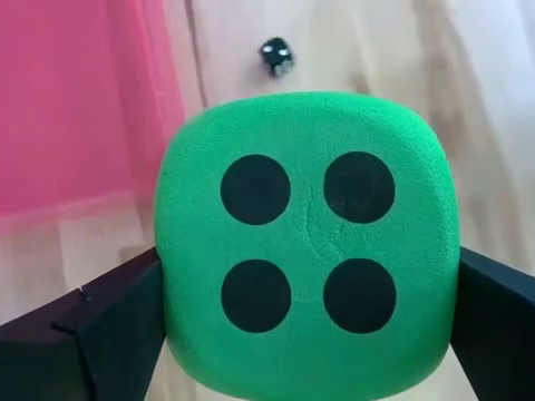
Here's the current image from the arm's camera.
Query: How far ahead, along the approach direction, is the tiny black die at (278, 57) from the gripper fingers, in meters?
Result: 0.099 m
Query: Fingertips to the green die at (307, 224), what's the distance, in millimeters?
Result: 27 mm
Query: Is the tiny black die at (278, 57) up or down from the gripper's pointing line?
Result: up
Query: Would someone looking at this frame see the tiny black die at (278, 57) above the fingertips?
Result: yes
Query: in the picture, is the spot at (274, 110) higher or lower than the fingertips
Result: higher
